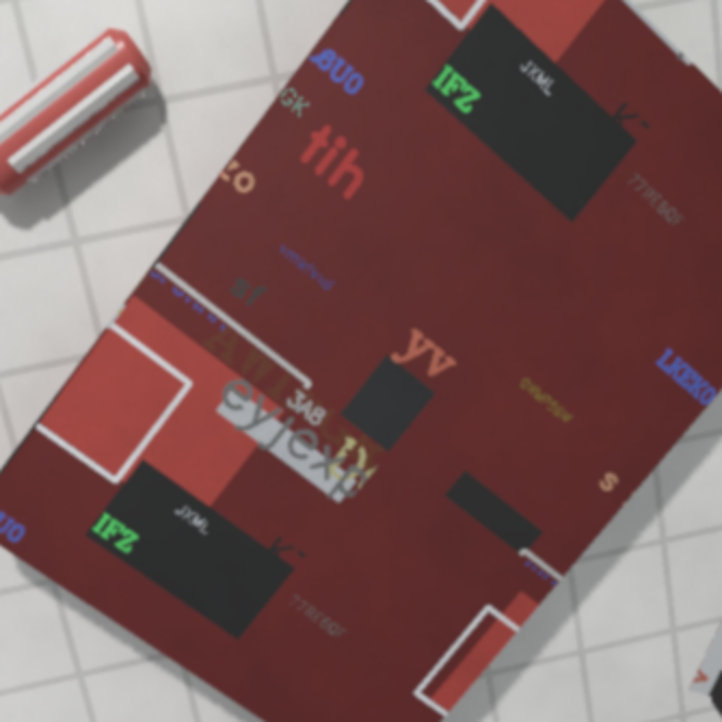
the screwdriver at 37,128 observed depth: 24.3 centimetres.
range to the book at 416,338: 25.2 centimetres.
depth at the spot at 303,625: 25.5 centimetres.
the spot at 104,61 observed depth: 24.4 centimetres.
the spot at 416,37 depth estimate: 24.4 centimetres.
